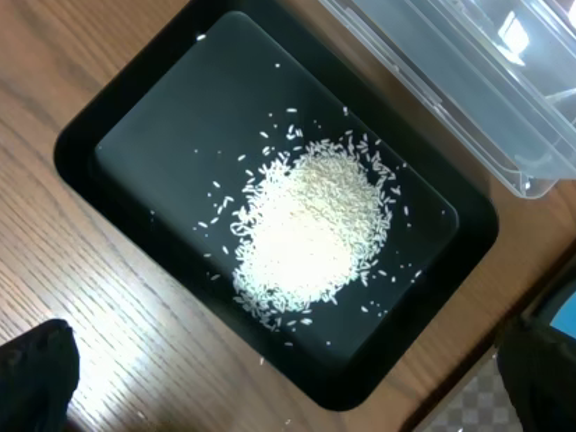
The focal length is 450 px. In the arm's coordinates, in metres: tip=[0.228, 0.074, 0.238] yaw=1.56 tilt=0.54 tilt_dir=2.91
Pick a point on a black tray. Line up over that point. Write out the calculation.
Black tray: at (233, 67)
Going straight down, the gripper lands at: (240, 248)
Error right in the picture ≈ -0.007 m
Error up in the picture ≈ 0.138 m
Picture right, in the arm's axes = (cos(yaw), sin(yaw)) = (cos(1.56), sin(1.56)) = (0.011, 1.000)
Picture up, in the arm's axes = (-sin(yaw), cos(yaw)) = (-1.000, 0.011)
Move = error right × picture right + error up × picture up = -0.007 × (0.011, 1.000) + 0.138 × (-1.000, 0.011) = (-0.138, -0.005) m
Goal = tip + move = (0.228, 0.074) + (-0.138, -0.005) = (0.090, 0.069) m
Length of the move = √((-0.138)² + (-0.005)²) = 0.138 m
Already lined up (within 0.02 m)? 0.138 ≥ 0.02, so no
